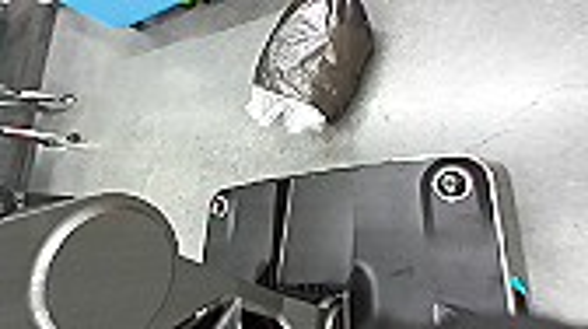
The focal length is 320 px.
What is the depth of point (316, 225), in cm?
66.9
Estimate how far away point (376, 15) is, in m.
0.944
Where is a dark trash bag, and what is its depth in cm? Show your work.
Pixel: (320, 57)
Edge pixels: (268, 49), (358, 79)
Span in pixels = sqrt((358 - 268)^2 + (79 - 49)^2) = 95 px
Physical span ≈ 26.1 cm
Distance = focal length * physical span / span in pixels = 320 * 26.1 / 95 = 87.9 cm
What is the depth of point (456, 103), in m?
0.786
